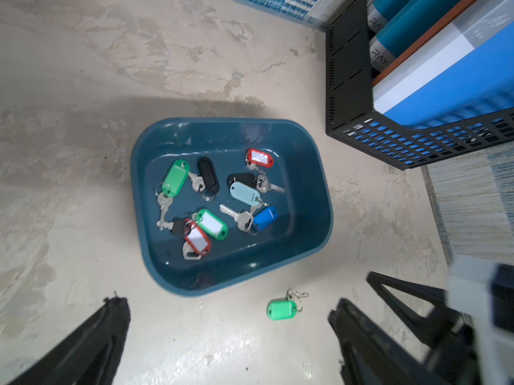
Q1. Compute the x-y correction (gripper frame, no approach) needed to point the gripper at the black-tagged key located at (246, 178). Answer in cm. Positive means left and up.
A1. -2.1, -4.3

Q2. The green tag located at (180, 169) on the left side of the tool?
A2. Yes.

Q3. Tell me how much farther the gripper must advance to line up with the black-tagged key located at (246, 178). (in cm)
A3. 22.2

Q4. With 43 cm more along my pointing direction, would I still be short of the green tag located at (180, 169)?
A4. No.

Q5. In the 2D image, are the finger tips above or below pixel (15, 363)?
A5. Above.

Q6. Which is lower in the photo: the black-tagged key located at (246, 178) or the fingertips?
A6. The fingertips.

